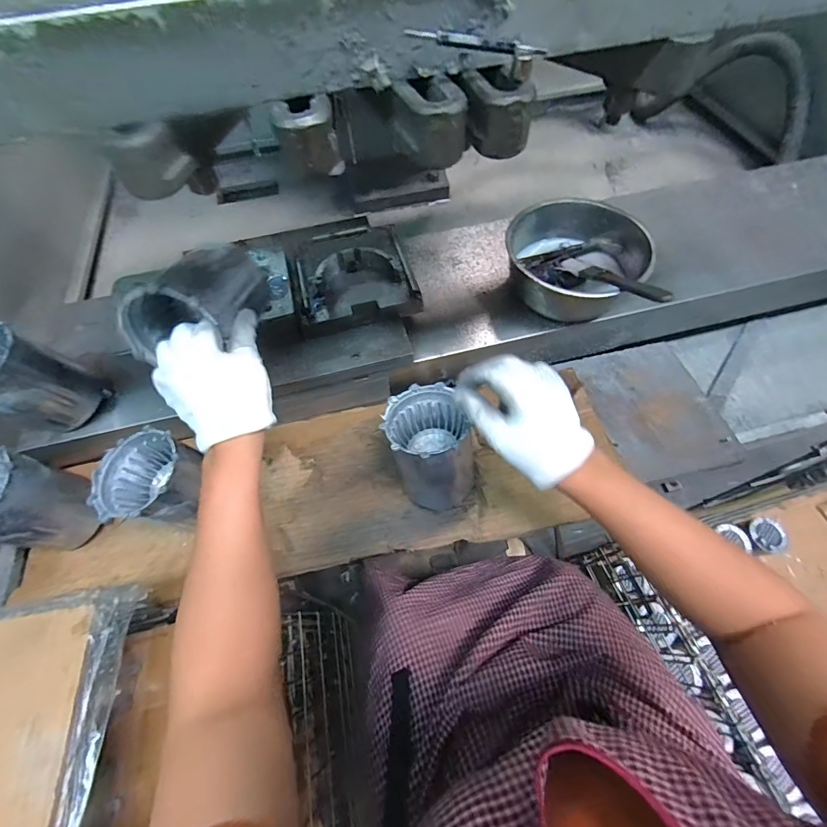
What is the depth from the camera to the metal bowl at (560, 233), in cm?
56.8
